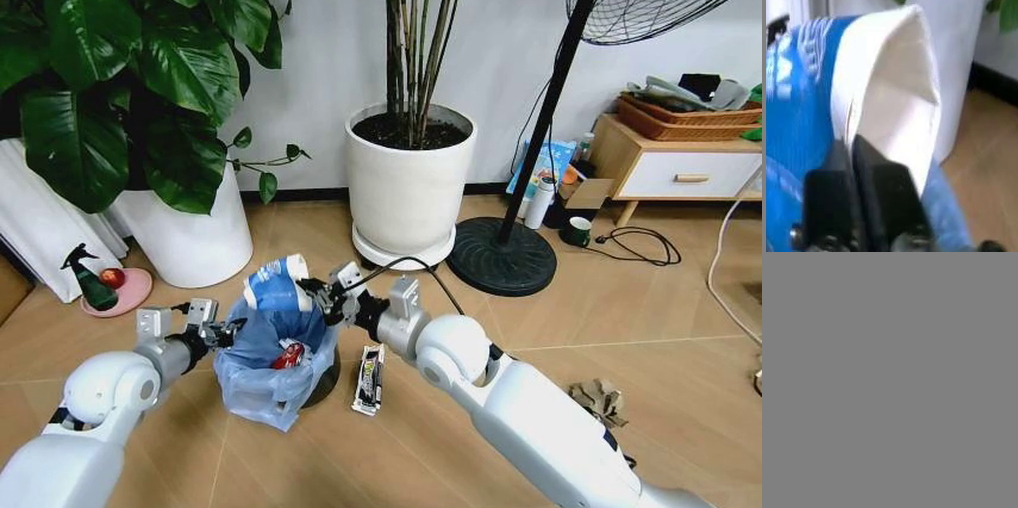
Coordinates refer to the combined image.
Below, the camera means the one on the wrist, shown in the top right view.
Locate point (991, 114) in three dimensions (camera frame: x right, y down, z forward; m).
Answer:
(0.286, -0.023, 1.092)

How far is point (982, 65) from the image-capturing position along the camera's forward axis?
1172mm

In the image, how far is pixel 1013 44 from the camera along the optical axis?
1.100 meters

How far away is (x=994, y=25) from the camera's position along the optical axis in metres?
1.116

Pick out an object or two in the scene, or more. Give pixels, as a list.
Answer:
- blue-and-white paper cup (817, 106)

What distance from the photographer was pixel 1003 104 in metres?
1.141

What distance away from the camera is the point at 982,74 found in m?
1.174

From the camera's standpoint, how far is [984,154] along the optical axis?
0.953 metres

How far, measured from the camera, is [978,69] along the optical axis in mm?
1175

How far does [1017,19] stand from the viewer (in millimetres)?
569
